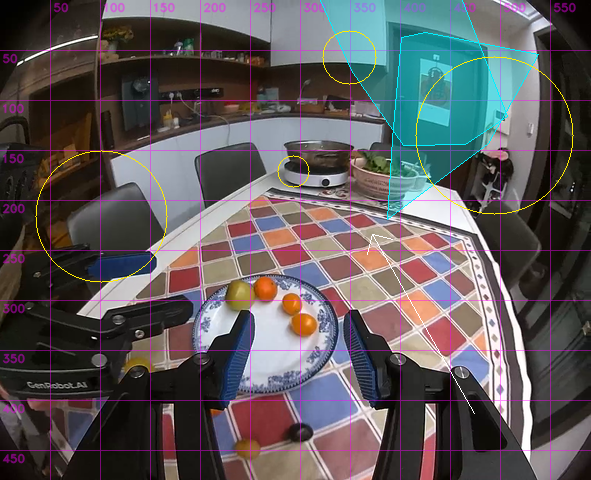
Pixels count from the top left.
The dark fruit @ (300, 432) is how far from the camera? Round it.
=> Around 19 cm.
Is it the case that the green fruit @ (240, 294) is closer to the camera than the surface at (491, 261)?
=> Yep.
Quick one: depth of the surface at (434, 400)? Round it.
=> Around 6 cm.
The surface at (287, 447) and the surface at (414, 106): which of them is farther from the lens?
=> The surface at (414, 106).
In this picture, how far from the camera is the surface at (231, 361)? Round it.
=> Around 8 cm.
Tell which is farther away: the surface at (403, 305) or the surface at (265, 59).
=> The surface at (265, 59).
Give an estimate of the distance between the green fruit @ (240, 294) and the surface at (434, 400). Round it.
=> Around 30 cm.
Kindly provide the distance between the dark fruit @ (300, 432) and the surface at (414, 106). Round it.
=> Around 241 cm.
